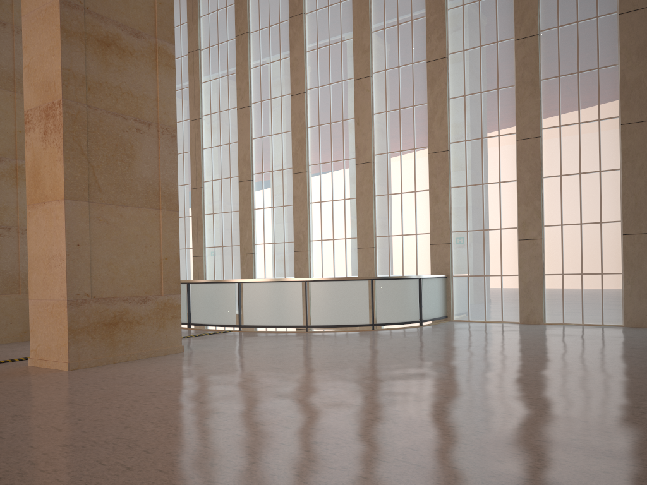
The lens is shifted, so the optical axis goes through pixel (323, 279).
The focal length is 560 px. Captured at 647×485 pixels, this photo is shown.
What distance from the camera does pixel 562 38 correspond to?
1887 centimetres

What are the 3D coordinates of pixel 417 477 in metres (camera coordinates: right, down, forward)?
(0.86, 1.81, 5.10)

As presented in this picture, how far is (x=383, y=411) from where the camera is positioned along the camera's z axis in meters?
7.55

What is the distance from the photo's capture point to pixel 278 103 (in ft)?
84.5

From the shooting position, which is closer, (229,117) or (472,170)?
(472,170)

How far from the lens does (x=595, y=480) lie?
491cm

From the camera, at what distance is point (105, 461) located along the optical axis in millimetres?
5705

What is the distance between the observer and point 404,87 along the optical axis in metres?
22.2

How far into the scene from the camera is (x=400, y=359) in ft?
39.5

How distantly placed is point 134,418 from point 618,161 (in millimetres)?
16941

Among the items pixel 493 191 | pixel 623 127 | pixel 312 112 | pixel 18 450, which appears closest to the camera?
pixel 18 450

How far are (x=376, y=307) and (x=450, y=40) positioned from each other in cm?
1068

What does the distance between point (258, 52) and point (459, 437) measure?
79.1ft

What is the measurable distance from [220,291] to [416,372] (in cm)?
1047

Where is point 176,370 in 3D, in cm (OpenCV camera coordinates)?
(-296, 184, 1126)

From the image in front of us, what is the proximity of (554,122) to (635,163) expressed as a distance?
9.77 feet

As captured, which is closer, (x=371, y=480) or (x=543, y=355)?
(x=371, y=480)

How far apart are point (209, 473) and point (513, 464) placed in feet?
9.54

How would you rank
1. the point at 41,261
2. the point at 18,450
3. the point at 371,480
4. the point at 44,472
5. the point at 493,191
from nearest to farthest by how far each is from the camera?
the point at 371,480, the point at 44,472, the point at 18,450, the point at 41,261, the point at 493,191

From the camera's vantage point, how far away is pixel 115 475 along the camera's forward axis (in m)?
5.29

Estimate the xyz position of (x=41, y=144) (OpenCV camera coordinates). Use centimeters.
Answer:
(-600, -286, 1190)

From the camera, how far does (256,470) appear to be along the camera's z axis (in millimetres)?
5349

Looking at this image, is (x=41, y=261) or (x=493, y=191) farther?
(x=493, y=191)
